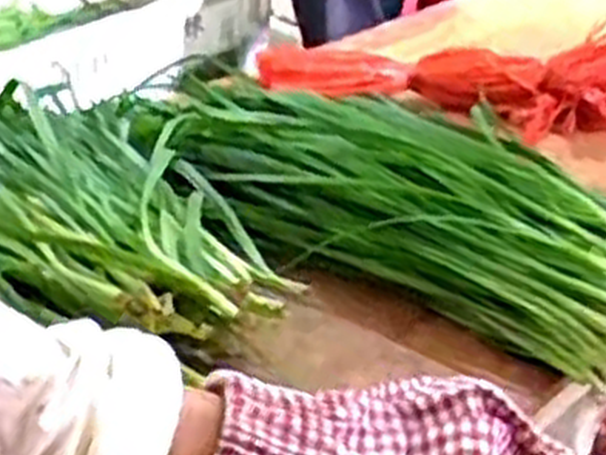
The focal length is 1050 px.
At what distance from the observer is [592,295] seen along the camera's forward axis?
1.898 feet

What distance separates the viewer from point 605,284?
1.916ft

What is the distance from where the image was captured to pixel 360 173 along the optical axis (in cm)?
68.5

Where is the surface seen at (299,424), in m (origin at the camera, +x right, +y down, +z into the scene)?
(-0.001, 0.048, 0.260)

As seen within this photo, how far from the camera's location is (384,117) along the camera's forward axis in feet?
2.47

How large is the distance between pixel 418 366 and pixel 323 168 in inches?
6.19

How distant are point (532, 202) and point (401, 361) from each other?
12.7 cm

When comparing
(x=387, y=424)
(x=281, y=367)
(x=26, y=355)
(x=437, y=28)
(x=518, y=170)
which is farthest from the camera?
(x=437, y=28)

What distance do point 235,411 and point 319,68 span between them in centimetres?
63.4

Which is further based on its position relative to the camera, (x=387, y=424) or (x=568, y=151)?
(x=568, y=151)

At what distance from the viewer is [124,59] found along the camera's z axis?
1322mm

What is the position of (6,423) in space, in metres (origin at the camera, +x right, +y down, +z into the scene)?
(-0.062, 0.041, 0.228)

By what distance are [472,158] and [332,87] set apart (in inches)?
8.29

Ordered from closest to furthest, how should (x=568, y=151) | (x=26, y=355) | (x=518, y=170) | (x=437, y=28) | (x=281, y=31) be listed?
(x=26, y=355)
(x=518, y=170)
(x=568, y=151)
(x=437, y=28)
(x=281, y=31)

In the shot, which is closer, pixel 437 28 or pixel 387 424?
pixel 387 424

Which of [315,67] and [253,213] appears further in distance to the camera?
[315,67]

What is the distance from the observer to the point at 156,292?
1.712 ft

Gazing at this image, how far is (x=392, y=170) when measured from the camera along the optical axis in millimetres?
685

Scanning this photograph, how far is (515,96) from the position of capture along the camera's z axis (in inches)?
33.61

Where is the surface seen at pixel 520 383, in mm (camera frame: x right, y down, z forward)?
(123, 89, 591)

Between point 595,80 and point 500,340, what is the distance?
0.31 meters

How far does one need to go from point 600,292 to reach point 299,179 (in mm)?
217

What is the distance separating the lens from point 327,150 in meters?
0.71
